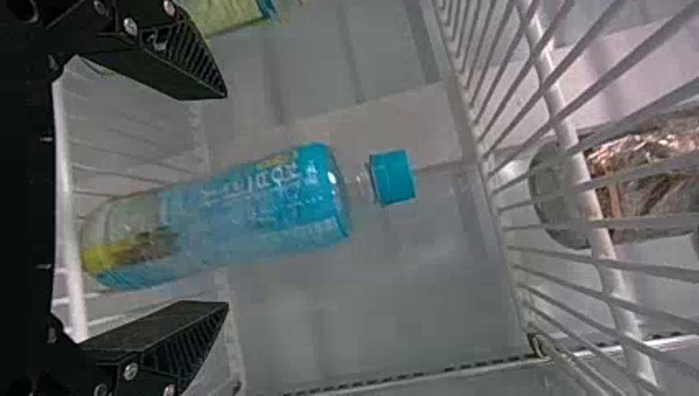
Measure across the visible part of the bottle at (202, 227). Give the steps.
True size ≈ 20.1 cm
Opposite edges: (83, 261), (410, 169)
Size in the image = sqrt((410 - 83)^2 + (261 - 169)^2) = 340 px
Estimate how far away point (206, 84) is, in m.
0.155
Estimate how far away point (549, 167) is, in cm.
19.4
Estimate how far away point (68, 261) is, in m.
0.206
